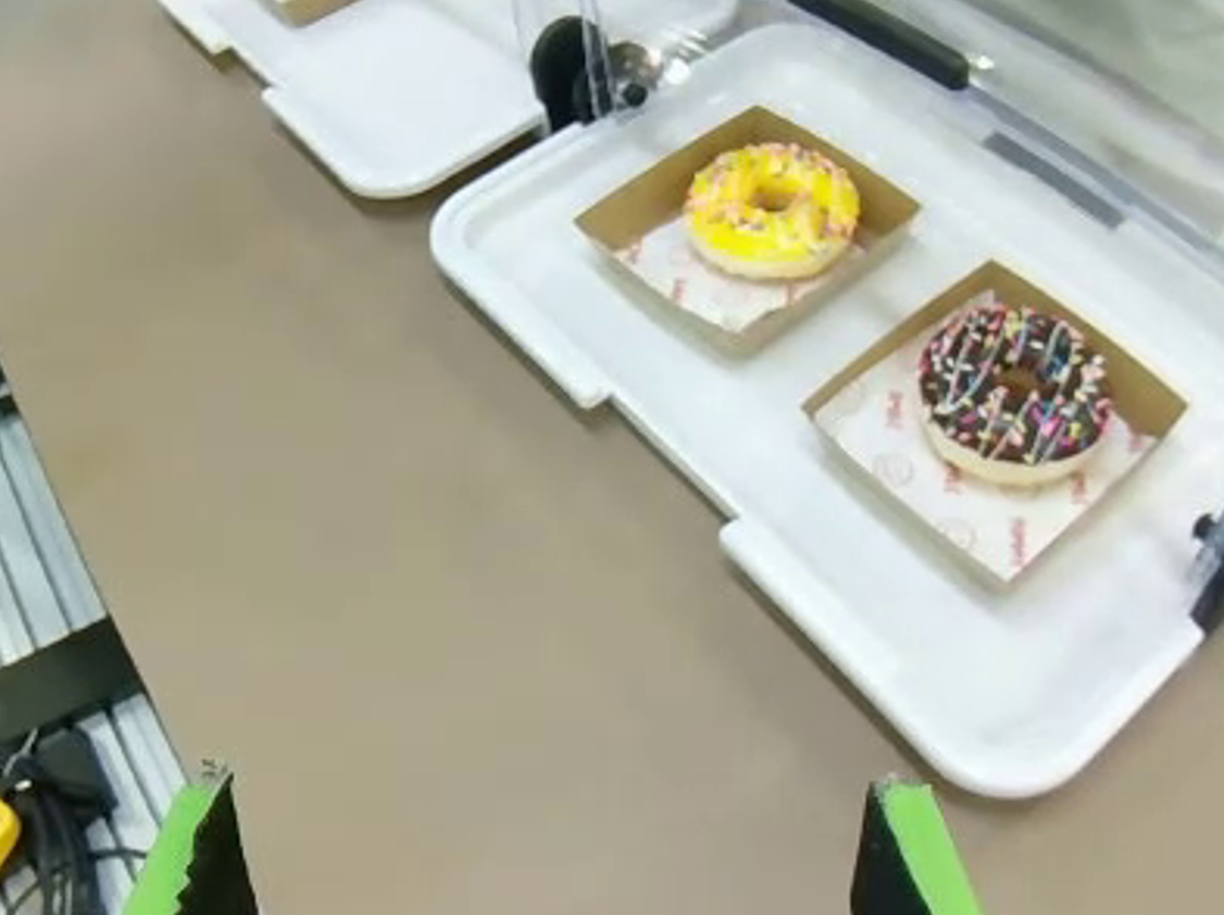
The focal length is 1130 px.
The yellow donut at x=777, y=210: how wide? Side to side, the width of the yellow donut at x=777, y=210 is about 9.3 cm.
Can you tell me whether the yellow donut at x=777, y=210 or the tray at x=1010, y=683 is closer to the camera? In the comparison between the yellow donut at x=777, y=210 and the tray at x=1010, y=683, the closer to the camera is the tray.
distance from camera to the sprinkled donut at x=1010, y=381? Looking through the camera, the sprinkled donut at x=1010, y=381 is about 48.0 cm away.
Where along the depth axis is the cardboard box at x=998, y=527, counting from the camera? The distance between the lens and the cardboard box at x=998, y=527 is 47.7 cm.
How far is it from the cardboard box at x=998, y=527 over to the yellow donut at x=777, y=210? Measured in 3D, the distance from the cardboard box at x=998, y=527 to the yellow donut at x=777, y=210 is 21.8 cm.
